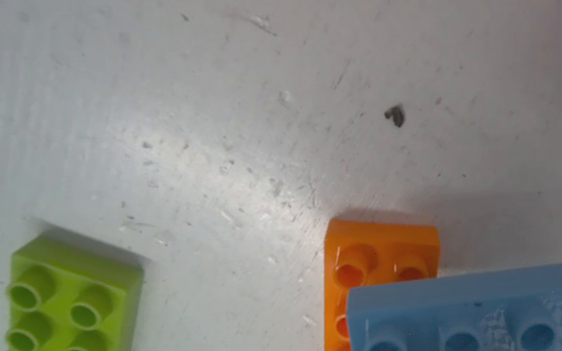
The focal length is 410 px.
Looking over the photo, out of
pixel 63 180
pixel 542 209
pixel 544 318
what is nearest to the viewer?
pixel 544 318

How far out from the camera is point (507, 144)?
0.103 meters

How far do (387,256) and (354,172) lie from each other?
0.023 meters

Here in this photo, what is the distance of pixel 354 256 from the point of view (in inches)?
4.31

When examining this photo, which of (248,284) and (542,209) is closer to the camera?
(542,209)

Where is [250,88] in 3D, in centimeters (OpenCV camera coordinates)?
(-0.7, -2.1, 10.9)

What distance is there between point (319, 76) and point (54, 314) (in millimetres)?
103

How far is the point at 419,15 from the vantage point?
9.5 centimetres

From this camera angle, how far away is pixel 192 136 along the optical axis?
116 mm

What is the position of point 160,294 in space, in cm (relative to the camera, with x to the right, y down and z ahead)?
(-3.7, 3.5, 13.9)

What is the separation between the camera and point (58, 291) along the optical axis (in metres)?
0.132

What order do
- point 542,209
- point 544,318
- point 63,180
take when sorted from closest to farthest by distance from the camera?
1. point 544,318
2. point 542,209
3. point 63,180

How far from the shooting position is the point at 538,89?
3.78 inches

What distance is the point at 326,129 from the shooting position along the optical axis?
0.359ft

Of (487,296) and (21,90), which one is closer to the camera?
(487,296)

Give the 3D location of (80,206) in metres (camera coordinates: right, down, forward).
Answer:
(-0.056, 0.008, 0.130)

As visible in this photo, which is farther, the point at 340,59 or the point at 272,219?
the point at 272,219

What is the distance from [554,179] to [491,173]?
0.018m

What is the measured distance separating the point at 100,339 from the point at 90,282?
2.0 centimetres

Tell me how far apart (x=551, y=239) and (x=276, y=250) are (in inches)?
3.22

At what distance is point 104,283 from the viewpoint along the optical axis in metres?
0.130

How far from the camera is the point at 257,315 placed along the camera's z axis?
0.446 ft

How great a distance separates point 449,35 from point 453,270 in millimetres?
65
